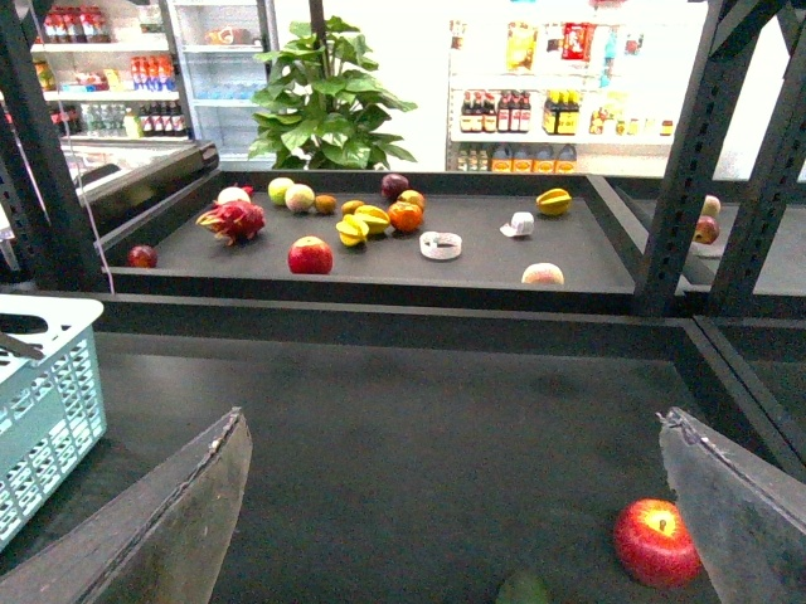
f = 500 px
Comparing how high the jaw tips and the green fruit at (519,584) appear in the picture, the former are higher.
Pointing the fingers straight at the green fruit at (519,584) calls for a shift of 0.097 m right and 0.376 m down.
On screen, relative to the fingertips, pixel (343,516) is lower.
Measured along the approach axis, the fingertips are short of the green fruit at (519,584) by 0.191 m.
